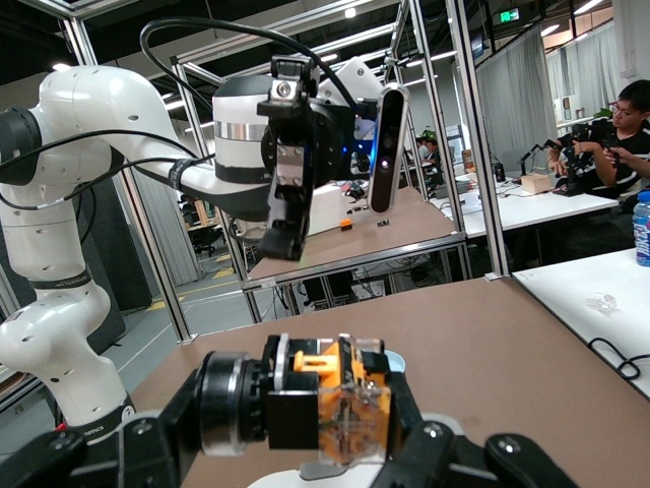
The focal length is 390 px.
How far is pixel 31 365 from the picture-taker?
2.118 ft

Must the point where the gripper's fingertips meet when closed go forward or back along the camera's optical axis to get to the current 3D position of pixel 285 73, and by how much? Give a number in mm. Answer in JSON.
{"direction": "forward", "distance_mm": 105}

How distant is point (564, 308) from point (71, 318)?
1.112 m

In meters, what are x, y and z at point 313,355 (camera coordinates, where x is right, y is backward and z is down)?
(-0.005, -0.138, 0.039)

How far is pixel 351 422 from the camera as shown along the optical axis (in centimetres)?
12.9

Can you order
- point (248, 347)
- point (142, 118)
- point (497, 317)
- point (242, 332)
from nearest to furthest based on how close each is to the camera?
point (142, 118), point (497, 317), point (248, 347), point (242, 332)

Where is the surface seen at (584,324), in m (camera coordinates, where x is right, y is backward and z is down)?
(0.598, -0.908, 0.184)

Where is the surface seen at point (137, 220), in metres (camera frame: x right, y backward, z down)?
(-0.678, -1.396, -0.091)

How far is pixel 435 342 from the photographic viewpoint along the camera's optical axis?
1006 millimetres

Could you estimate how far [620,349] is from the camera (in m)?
0.792

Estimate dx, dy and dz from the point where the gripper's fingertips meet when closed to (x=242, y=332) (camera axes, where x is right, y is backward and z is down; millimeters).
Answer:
(-295, -1241, 252)

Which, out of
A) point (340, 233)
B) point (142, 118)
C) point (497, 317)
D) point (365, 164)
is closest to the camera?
point (365, 164)

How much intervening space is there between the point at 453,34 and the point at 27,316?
125.4 centimetres

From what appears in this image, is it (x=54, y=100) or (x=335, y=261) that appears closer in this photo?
(x=54, y=100)

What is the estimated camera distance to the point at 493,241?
1.286 meters

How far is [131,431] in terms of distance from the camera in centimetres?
11.0

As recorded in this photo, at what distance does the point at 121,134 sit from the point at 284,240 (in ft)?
1.120

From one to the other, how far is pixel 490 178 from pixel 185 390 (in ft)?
4.194

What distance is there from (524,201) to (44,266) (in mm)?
2421

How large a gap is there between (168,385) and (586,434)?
102.8 centimetres

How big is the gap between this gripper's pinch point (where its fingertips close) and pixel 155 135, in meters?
0.454

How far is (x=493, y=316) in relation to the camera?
1.055 metres

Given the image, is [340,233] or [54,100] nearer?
[54,100]

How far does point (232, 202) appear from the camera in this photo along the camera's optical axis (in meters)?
0.424

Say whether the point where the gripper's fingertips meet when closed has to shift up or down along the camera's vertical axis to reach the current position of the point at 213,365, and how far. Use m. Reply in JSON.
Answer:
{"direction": "up", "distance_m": 0.019}

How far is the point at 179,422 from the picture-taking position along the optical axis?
12.1 cm

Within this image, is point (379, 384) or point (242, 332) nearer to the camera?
point (379, 384)
